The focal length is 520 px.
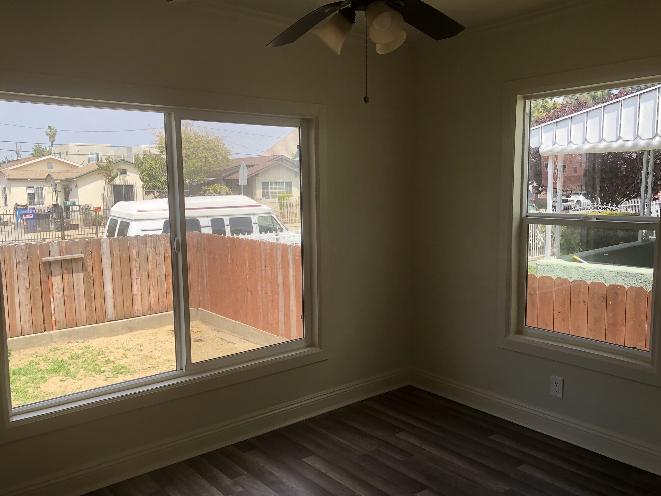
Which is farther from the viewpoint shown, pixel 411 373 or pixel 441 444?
pixel 411 373

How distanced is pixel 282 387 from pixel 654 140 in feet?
8.71

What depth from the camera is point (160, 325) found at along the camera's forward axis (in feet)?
10.1

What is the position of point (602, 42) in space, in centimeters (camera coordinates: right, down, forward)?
(152, -115, 294)

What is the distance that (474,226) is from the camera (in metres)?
3.67

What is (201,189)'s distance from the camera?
3159mm

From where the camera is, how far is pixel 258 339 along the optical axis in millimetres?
3447

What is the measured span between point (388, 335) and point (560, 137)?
187cm

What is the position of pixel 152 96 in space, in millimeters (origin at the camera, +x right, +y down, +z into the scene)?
(-956, -813, 2836)

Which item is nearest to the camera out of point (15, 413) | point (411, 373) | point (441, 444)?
point (15, 413)

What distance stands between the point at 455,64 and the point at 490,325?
72.6 inches

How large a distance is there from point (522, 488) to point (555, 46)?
2.52 meters

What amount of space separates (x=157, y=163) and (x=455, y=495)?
7.87 feet

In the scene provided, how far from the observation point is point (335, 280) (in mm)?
3704

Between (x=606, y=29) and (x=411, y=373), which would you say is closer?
(x=606, y=29)

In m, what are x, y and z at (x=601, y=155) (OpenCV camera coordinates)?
(1.59, -0.54, 3.06)

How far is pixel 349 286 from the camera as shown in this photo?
379cm

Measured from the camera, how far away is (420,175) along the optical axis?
13.2 ft

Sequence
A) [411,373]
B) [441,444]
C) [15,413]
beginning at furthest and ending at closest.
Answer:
[411,373]
[441,444]
[15,413]

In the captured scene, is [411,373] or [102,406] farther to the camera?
[411,373]

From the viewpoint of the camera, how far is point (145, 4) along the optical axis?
278 centimetres

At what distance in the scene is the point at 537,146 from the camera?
11.0 ft

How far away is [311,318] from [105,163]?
1660 mm
